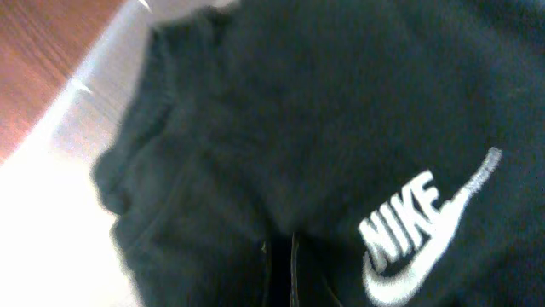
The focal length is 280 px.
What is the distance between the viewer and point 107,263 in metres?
0.26

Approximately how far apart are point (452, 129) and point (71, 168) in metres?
0.33

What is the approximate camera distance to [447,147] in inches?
5.83

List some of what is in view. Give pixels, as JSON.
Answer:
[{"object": "white NIKE wordmark", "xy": [404, 223]}, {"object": "black garment", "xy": [256, 128]}]

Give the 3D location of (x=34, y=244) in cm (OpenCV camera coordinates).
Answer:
(-23.5, 9.1, 27.3)

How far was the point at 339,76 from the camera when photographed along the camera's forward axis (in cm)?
16.6

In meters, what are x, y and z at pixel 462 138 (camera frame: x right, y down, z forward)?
(0.105, -0.008, 0.149)

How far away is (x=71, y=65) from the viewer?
29.6cm

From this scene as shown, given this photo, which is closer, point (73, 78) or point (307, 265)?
point (307, 265)

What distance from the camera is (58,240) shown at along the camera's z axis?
0.27 meters

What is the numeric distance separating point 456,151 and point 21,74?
0.42 metres

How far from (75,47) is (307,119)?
287 millimetres

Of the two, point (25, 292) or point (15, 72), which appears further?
point (15, 72)

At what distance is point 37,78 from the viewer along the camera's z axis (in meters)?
0.30

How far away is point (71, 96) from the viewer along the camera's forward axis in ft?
0.95

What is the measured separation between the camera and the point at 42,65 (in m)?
0.30

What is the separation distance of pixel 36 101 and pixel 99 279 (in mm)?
201

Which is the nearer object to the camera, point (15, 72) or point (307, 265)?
point (307, 265)
